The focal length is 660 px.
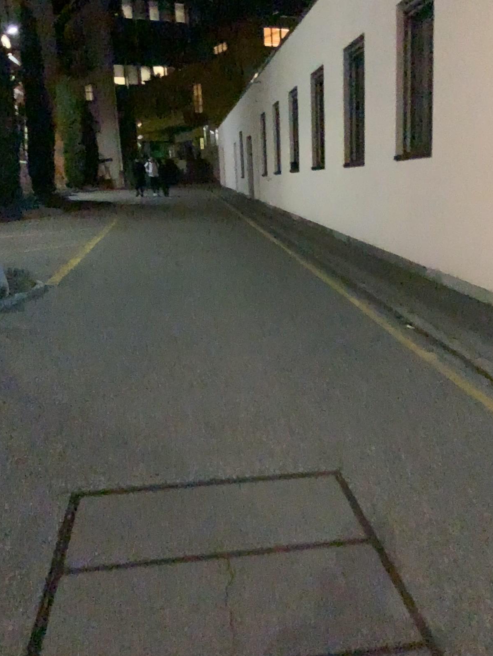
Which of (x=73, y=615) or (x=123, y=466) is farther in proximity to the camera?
(x=123, y=466)

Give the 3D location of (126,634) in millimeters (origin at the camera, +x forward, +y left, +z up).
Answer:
(1999, 362, -930)

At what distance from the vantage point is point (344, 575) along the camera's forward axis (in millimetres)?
2253

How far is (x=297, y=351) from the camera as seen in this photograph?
482 cm

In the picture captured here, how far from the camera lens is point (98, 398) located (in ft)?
13.1

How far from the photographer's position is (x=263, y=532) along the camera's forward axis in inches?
99.7

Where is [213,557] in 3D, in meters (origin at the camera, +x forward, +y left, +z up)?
(2.38, 0.12, -0.83)

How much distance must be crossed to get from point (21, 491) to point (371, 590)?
1579 mm

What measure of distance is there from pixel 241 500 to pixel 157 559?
0.51 m

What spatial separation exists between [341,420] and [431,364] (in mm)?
1214

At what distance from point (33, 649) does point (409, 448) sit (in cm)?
195

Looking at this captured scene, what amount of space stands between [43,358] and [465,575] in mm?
3440

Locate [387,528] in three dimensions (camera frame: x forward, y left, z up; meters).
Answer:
(2.52, -0.54, -0.78)

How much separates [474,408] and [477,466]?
2.58 feet

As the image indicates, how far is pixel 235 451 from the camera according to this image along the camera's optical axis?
128 inches

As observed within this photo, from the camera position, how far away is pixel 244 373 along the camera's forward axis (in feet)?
14.4

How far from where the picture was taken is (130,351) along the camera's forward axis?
16.1 feet

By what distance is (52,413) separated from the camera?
12.3ft

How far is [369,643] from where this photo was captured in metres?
1.92
